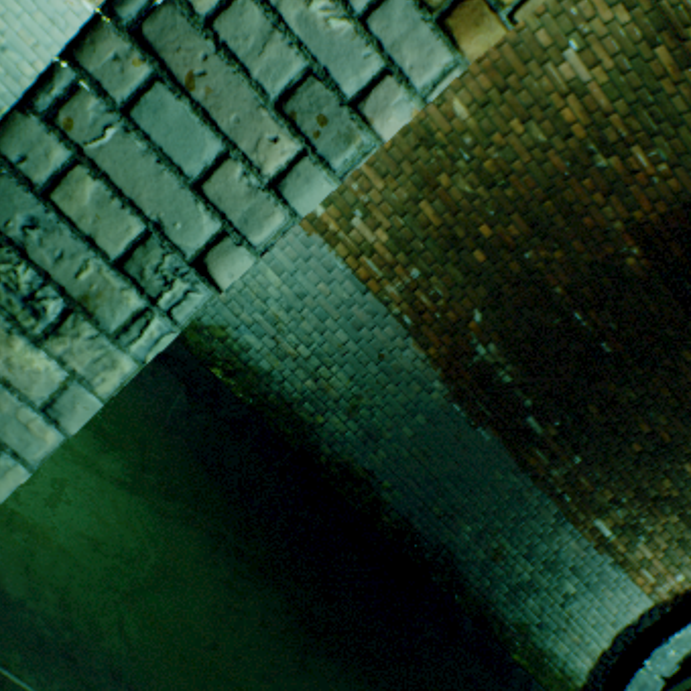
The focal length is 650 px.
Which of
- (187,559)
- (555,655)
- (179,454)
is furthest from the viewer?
(555,655)

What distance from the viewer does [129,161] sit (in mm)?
1030

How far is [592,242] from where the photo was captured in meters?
6.18

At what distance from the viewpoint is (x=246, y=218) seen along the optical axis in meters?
1.09

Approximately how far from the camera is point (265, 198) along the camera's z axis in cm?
109

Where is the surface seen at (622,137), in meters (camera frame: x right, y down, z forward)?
(2.16, -1.64, 5.44)

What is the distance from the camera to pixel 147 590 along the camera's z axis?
3.68 m

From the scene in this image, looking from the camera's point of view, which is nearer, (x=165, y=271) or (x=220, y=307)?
(x=165, y=271)

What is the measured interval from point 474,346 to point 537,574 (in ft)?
9.53

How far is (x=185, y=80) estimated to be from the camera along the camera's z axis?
1019 millimetres

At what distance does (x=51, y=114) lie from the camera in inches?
39.0

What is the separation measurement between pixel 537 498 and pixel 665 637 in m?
2.43

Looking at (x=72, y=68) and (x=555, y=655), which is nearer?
(x=72, y=68)

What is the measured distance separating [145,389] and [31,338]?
15.4ft

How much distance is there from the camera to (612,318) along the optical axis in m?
6.58

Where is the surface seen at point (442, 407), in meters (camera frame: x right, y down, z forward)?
(0.96, 0.65, 6.84)

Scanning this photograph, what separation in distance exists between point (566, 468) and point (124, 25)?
7125mm

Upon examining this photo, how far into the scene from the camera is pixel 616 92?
5.20 meters

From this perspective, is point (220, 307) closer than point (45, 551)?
No

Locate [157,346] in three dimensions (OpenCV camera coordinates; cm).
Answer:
(-33, 0, 111)

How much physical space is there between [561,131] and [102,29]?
526 cm

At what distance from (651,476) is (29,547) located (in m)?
6.68

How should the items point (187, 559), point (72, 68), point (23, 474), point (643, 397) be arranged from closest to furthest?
1. point (72, 68)
2. point (23, 474)
3. point (187, 559)
4. point (643, 397)
